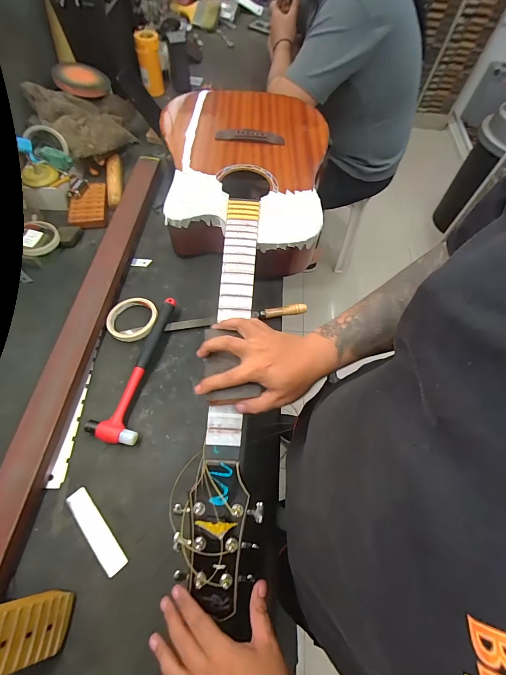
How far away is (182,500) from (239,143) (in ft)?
2.28

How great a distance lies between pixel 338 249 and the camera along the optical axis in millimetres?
1560

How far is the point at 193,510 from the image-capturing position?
1.211 feet

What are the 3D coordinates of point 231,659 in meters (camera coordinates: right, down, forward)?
(-0.021, 0.319, 0.308)

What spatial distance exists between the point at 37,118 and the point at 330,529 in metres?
0.93

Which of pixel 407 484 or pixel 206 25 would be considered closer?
pixel 407 484

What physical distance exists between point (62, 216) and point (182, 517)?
0.70 metres

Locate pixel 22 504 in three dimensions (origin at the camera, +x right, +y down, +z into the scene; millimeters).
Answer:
(-318, 230, 429)

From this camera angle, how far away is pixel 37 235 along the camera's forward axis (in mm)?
633

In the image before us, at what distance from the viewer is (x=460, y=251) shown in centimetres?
21.1

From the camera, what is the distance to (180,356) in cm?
55.3

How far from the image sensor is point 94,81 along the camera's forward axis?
0.74m

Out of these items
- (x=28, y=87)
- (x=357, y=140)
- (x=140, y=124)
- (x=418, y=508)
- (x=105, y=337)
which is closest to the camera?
(x=418, y=508)

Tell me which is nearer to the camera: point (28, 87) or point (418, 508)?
point (418, 508)

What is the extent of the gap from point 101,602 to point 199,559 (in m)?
0.15

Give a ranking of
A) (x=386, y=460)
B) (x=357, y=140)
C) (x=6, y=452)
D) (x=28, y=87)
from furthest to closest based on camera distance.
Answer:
(x=357, y=140) → (x=28, y=87) → (x=6, y=452) → (x=386, y=460)

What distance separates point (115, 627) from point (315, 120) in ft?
3.56

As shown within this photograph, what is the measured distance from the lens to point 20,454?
1.524ft

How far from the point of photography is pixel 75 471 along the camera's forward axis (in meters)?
0.46

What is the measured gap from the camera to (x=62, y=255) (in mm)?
644

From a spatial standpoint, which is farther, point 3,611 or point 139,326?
point 139,326

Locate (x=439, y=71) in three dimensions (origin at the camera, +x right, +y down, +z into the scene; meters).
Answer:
(1.230, -1.750, 2.046)

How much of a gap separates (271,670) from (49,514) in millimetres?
335
